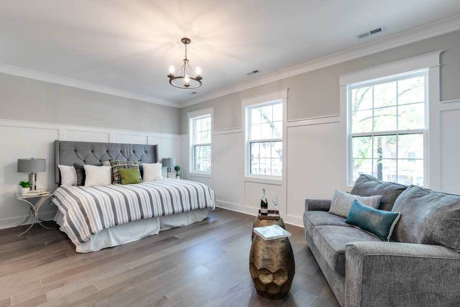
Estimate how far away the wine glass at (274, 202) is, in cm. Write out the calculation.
Edge pixels: (275, 192), (275, 212)
Actual span ~ 21.1 cm
Span in the image = 212 - 192 = 20 px
Focal length ~ 210 px
Depth = focal length * actual span / span in the image = 210 * 21.1 / 20 = 221.6 cm
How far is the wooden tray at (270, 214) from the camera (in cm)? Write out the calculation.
Edge pixels: (257, 214), (280, 215)
Actual span ~ 23.3 cm
Span in the image = sqrt((280 - 257)**2 + (215 - 214)**2) = 23 px
Depth = focal length * actual span / span in the image = 210 * 23.3 / 23 = 212.7 cm
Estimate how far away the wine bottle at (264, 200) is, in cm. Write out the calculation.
Edge pixels: (264, 188), (263, 215)
Actual span ~ 28.2 cm
Span in the image = sqrt((264 - 263)**2 + (215 - 188)**2) = 27 px
Depth = focal length * actual span / span in the image = 210 * 28.2 / 27 = 219.3 cm
